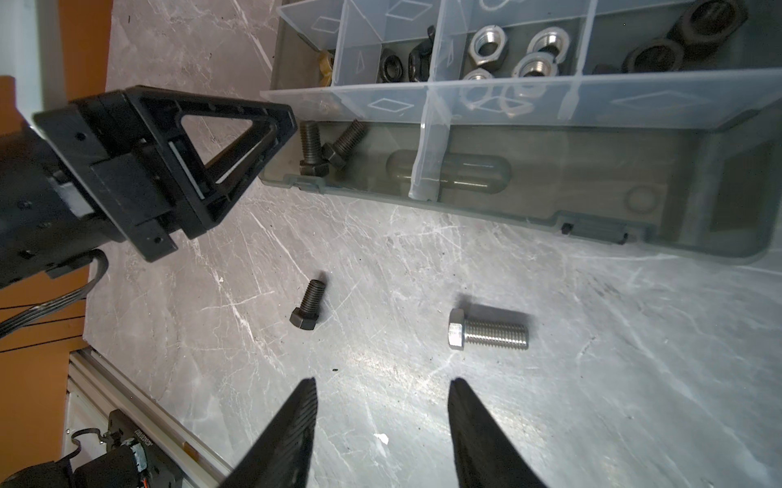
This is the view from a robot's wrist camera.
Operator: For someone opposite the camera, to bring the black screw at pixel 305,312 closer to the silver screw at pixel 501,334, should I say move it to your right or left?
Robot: left
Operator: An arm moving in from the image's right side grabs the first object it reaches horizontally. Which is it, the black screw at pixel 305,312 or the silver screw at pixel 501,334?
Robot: the silver screw
